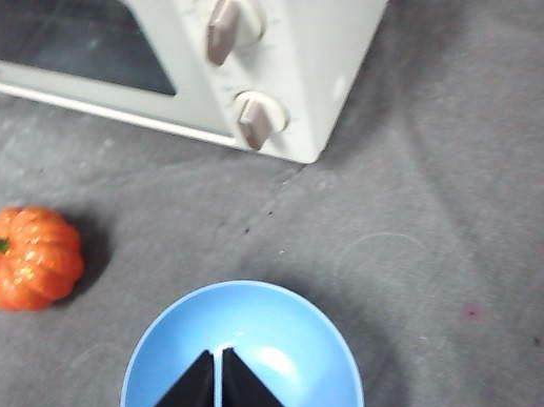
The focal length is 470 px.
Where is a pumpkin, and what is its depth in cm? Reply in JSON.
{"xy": [25, 262], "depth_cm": 33.9}
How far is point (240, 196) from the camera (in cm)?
37.2
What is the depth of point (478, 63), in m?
0.361
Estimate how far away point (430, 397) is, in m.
0.285
